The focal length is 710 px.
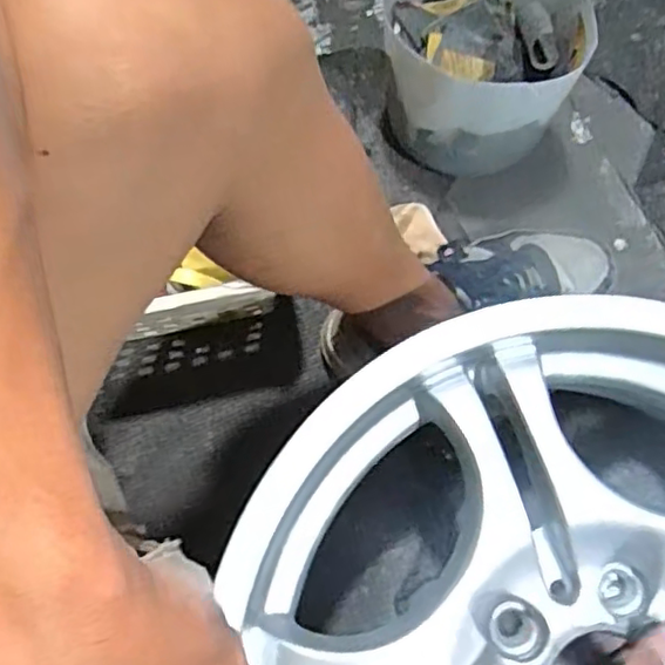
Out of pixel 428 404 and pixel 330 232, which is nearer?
pixel 330 232

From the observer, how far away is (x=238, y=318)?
674 millimetres

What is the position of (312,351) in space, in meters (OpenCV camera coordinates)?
(-0.018, 0.017, 0.658)

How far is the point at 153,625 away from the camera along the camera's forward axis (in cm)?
16.6

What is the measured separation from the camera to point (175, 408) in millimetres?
663

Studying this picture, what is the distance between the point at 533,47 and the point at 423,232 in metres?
0.188

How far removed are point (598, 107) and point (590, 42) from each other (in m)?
0.153

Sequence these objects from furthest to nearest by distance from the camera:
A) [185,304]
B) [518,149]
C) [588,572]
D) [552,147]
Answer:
[552,147]
[518,149]
[185,304]
[588,572]

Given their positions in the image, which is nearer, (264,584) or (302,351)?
(264,584)

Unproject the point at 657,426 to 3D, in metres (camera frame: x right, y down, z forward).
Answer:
(0.275, 0.079, 0.596)

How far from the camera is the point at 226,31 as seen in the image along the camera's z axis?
23.1 cm

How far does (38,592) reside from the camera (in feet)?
0.480

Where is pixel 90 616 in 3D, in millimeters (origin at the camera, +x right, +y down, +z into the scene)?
(-50, 58, 150)

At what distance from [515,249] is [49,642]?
540 mm

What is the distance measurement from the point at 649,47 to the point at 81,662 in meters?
0.758

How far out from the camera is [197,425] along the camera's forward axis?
2.165ft

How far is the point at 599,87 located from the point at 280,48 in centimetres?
55.6

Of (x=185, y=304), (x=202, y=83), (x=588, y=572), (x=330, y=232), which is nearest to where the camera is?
(x=202, y=83)

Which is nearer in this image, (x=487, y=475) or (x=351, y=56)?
(x=487, y=475)

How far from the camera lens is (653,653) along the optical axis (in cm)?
39.7

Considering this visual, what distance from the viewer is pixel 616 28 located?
2.345ft

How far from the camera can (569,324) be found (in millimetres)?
436

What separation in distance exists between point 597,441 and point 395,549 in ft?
0.652
